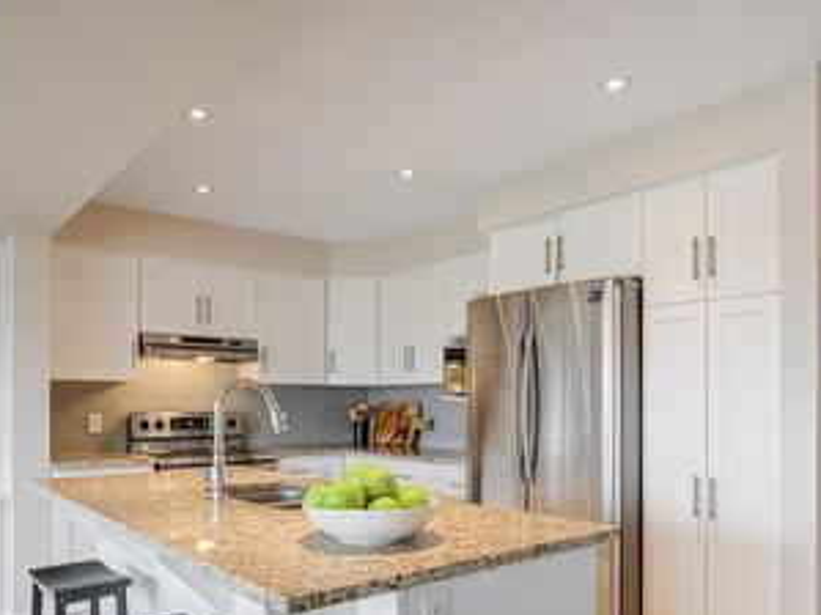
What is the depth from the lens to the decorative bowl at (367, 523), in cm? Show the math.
Opposite edges: (303, 513), (433, 511)
True size parallel to the image plane: about 28.6 cm
Apparent size = sqrt((433 - 303)^2 + (513 - 511)^2) = 130 px
Focal length: about 680 px
Distance from the camera = focal length * true size / apparent size = 680 * 28.6 / 130 = 149.6 cm
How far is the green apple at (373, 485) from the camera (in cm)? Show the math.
Opposite edges: (353, 479), (396, 479)
True size parallel to the image plane: about 10.2 cm
Apparent size = 396 - 353 = 43 px
Distance from the camera = focal length * true size / apparent size = 680 * 10.2 / 43 = 161.3 cm
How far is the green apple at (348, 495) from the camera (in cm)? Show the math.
Opposite edges: (325, 499), (366, 499)
True size parallel to the image plane: about 9.4 cm
Apparent size = 366 - 325 = 41 px
Distance from the camera = focal length * true size / apparent size = 680 * 9.4 / 41 = 155.9 cm
